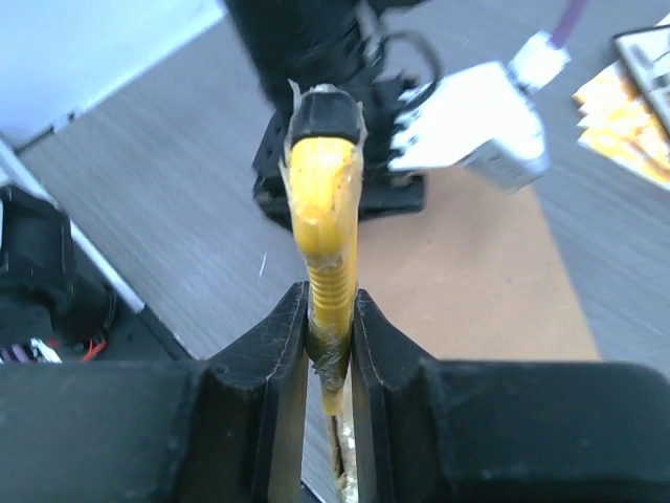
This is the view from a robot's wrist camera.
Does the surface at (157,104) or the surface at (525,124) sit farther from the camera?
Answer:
Farther: the surface at (157,104)
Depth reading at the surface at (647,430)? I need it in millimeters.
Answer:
31 mm or so.
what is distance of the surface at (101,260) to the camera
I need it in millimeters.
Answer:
It's roughly 405 mm from the lens.
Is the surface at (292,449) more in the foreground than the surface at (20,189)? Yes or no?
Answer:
Yes.
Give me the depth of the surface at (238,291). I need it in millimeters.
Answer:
Close to 380 mm.
